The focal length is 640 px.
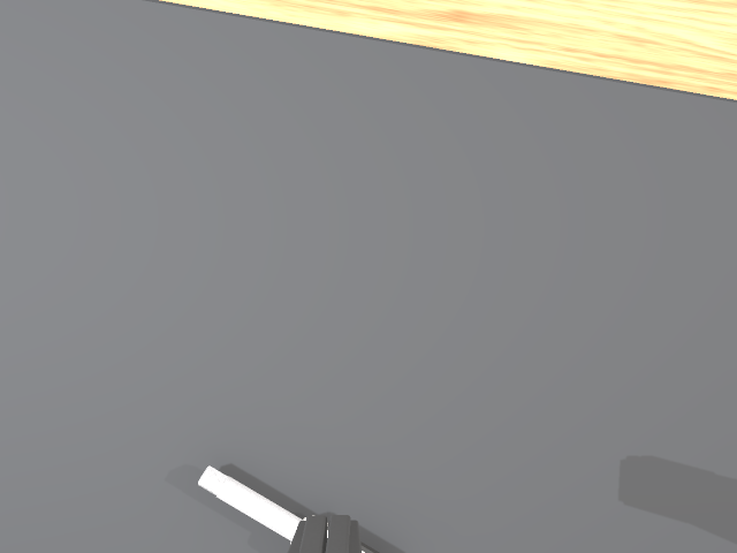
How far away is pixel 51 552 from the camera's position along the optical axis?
0.955ft

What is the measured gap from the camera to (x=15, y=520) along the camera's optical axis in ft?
0.954

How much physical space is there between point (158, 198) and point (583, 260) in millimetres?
194

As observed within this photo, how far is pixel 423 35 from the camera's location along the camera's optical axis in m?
1.024

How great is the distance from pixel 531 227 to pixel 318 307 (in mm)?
103

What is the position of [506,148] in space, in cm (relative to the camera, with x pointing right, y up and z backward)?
(6.2, 5.8, -28.7)

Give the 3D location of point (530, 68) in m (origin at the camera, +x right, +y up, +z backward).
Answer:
(0.073, 0.093, -0.286)

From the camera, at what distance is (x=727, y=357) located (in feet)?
0.947

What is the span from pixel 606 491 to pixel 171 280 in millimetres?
219

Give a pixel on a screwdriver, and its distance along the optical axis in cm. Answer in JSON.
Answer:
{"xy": [255, 505], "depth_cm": 27.6}

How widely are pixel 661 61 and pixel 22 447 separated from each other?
1.055 meters

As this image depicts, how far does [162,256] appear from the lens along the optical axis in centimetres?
28.8

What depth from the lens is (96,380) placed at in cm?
28.9

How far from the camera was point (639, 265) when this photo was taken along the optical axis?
0.945 ft

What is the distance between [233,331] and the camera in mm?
289
